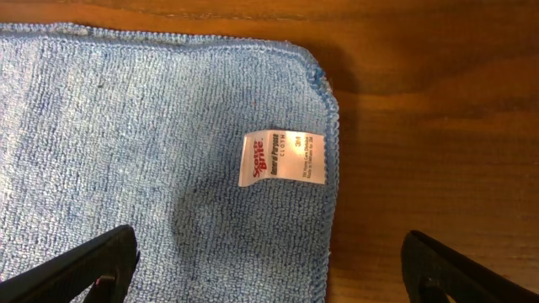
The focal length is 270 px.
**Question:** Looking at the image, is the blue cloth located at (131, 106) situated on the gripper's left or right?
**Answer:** Left.

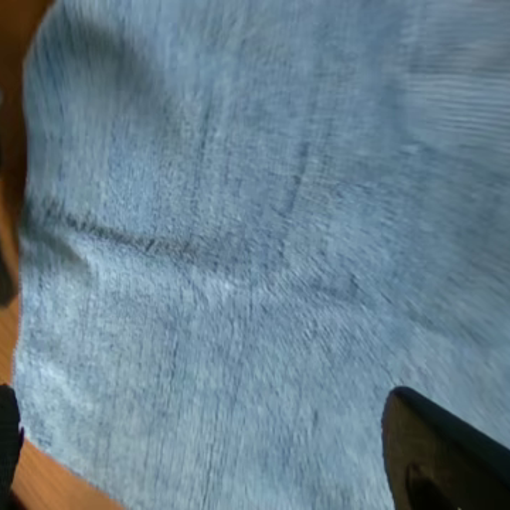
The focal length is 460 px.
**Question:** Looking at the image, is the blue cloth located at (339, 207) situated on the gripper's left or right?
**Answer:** Right.

